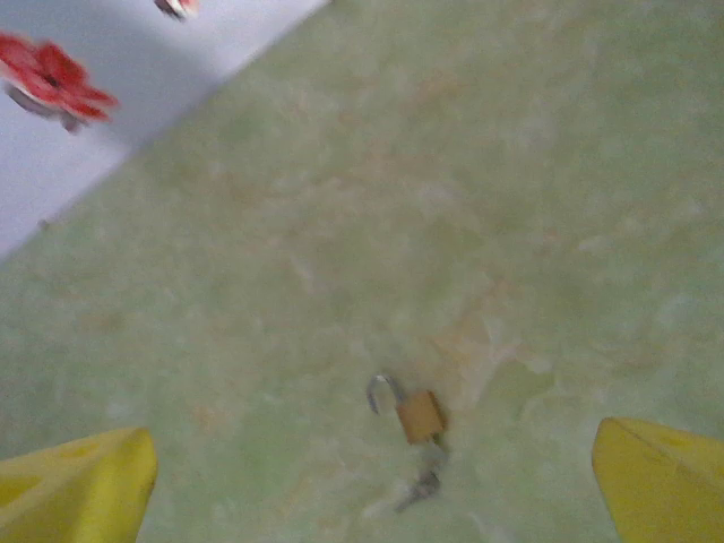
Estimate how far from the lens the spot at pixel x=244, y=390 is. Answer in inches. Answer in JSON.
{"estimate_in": 13.4}
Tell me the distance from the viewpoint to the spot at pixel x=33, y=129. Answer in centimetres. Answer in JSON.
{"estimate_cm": 48.4}
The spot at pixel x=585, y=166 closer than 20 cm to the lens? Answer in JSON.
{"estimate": false}
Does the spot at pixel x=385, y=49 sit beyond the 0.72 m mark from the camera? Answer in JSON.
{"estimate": false}
